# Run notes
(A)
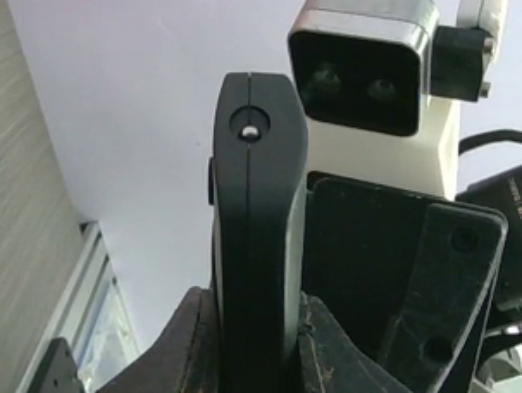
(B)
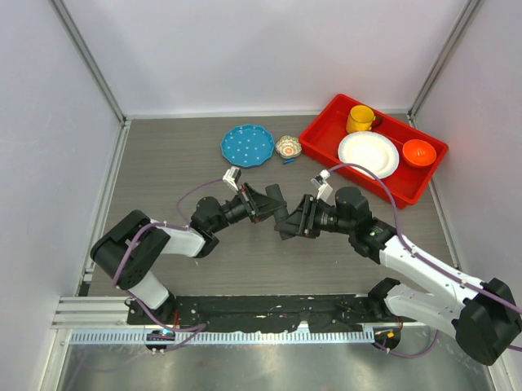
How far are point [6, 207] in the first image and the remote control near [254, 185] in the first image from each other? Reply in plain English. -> Roughly 47.2 centimetres.
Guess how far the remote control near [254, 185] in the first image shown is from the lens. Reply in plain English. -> I'd estimate 9.3 centimetres.
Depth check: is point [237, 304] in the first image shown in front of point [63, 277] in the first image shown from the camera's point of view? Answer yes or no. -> Yes.
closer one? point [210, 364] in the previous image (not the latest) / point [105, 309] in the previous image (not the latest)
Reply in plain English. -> Pretty sure it's point [210, 364] in the previous image (not the latest).
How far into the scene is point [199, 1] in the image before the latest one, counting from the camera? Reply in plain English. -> 67.6 centimetres from the camera.
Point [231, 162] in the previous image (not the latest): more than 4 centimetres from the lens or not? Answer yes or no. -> Yes.
